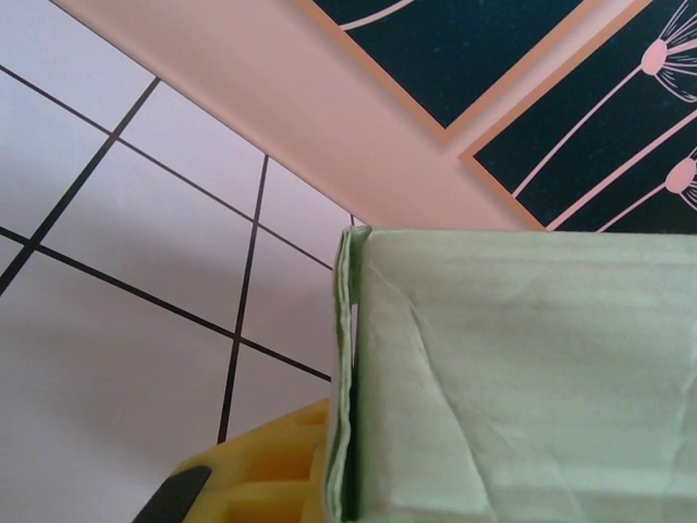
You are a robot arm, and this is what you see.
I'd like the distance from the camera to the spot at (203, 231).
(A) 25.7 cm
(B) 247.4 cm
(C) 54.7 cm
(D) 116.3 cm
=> A
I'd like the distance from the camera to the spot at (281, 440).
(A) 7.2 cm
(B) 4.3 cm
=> A
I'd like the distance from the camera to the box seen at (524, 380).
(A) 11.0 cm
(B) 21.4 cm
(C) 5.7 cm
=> C
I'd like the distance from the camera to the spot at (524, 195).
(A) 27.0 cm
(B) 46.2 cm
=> B
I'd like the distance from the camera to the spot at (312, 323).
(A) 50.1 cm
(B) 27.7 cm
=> B
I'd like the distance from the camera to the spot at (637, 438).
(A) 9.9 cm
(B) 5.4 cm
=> B
